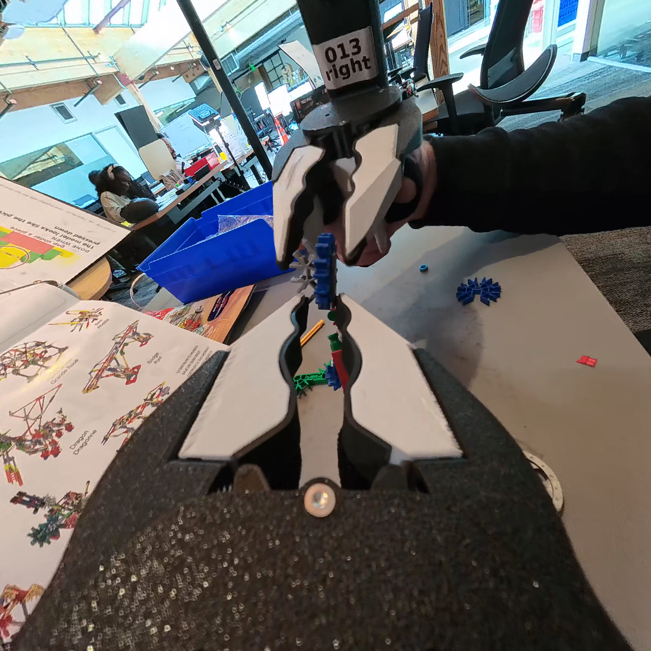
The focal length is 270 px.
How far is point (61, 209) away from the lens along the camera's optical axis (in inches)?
11.41

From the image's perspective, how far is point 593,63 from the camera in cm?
263.2

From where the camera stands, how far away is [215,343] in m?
0.218

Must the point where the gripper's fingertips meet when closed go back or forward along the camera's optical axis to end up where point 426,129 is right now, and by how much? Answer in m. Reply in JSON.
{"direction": "forward", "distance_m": 1.196}

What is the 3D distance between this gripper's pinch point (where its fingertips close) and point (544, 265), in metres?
0.241

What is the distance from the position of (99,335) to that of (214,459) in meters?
0.189

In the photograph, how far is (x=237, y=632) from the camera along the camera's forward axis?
3.7 cm

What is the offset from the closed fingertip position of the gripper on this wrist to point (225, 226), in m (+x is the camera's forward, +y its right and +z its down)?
(0.419, -0.209, -0.191)

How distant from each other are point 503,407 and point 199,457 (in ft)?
0.664

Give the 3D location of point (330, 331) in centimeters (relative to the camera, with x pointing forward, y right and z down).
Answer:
(32.0, 0.6, 0.7)

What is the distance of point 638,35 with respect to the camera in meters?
2.490

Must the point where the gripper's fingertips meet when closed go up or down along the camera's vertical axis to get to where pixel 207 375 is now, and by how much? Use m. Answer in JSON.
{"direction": "down", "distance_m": 0.031}

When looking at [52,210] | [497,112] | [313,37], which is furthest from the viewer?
[497,112]

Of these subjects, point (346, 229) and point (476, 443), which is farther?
point (346, 229)

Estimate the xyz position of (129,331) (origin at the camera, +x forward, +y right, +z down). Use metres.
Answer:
(0.202, -0.145, 0.004)

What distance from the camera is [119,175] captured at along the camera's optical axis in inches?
93.90

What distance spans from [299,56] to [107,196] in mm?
1842

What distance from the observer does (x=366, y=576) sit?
4.2cm

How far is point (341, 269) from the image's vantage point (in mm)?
407

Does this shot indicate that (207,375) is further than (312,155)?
No

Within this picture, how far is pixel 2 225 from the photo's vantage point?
25.7 cm

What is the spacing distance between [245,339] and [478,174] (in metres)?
0.264

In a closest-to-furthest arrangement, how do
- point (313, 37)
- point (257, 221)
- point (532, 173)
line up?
point (313, 37)
point (532, 173)
point (257, 221)

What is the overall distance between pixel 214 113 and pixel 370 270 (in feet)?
10.487

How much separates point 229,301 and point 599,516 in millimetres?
438

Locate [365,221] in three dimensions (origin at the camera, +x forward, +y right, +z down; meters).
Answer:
(0.133, 0.019, -0.051)

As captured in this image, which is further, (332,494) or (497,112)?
(497,112)
